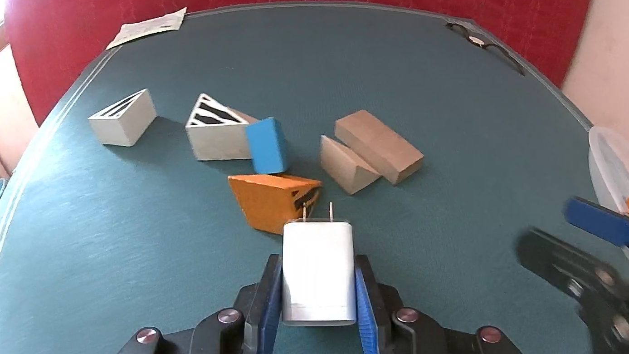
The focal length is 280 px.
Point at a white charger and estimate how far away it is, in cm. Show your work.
Pixel: (318, 254)
Edge pixels: (282, 265), (353, 263)
Span in pixels = sqrt((353 - 282)^2 + (265 - 263)^2) = 71 px
Real span ≈ 2.9 cm
Depth = focal length * real span / span in pixels = 280 * 2.9 / 71 = 11.4 cm
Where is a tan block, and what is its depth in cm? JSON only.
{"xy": [363, 131], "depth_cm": 18.5}
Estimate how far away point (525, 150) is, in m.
0.21
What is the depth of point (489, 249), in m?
0.15
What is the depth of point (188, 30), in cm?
35.6
